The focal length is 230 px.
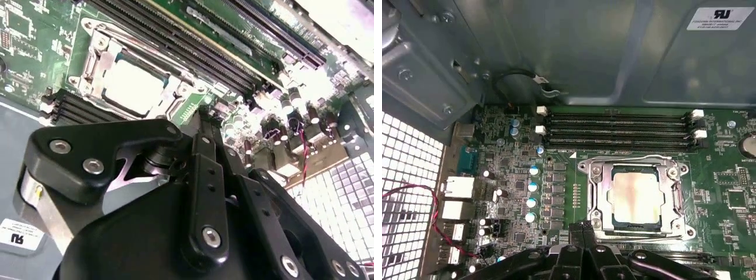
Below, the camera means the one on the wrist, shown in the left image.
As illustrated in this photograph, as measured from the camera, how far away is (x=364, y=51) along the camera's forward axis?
3.30 inches

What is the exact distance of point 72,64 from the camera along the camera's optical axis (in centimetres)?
18.6

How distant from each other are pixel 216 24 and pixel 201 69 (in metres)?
0.037

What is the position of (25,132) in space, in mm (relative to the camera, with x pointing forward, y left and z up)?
(219, 153, 6)

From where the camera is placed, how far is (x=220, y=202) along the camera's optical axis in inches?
3.01

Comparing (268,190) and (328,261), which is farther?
(268,190)

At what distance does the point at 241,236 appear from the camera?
77 millimetres

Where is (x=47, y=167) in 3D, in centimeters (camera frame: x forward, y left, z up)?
(6.7, 4.0, -0.8)

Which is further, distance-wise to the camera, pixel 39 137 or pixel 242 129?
pixel 242 129

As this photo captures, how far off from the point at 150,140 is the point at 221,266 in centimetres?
5.6

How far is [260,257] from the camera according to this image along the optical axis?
67mm

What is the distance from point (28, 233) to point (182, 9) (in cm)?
19.5

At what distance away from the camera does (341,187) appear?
174 mm

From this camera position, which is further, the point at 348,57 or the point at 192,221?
the point at 348,57

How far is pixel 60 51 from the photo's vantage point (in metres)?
0.179

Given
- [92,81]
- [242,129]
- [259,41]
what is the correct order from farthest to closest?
[242,129] > [92,81] > [259,41]

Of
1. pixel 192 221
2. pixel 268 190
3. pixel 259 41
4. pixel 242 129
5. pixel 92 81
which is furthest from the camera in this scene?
pixel 242 129

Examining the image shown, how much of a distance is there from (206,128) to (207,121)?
0.011 m

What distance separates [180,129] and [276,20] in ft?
0.292

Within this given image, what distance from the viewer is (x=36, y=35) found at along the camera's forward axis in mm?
172

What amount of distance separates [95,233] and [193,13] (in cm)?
12.4

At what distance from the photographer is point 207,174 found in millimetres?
88

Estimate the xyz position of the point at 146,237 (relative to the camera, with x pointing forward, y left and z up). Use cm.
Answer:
(6.2, 1.1, -2.6)
